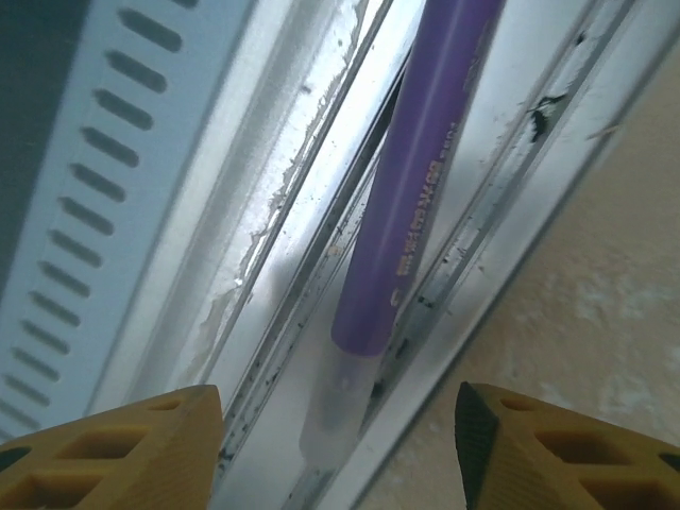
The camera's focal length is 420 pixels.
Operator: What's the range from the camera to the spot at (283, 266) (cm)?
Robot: 11.2
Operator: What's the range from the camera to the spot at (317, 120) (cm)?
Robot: 10.3
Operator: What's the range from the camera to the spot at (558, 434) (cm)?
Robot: 7.1
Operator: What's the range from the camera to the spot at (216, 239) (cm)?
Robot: 11.4
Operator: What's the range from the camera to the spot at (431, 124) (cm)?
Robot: 8.9
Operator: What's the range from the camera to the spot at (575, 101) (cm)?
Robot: 9.1
